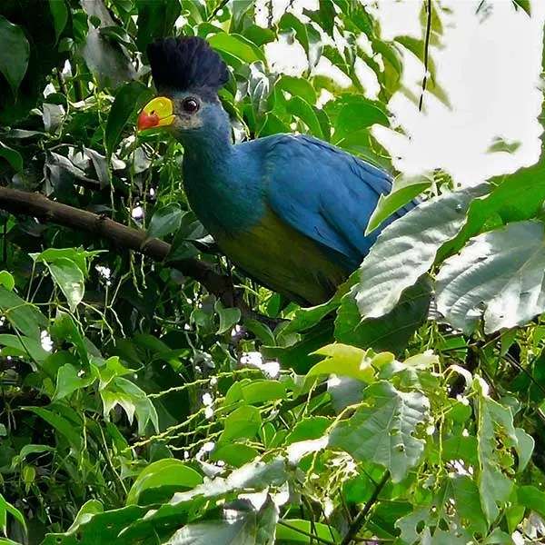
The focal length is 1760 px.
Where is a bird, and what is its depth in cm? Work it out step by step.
Location: (264, 181)
Edge pixels: (147, 50), (351, 271)
Apparent size = sqrt((351 - 147)^2 + (271 - 50)^2) = 301 px
Real size ≈ 28.0 cm
Depth = focal length * real size / apparent size = 1760 * 28.0 / 301 = 163.7 cm
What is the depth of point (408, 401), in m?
0.953
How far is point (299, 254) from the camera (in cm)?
165.7
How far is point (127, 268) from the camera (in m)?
1.467
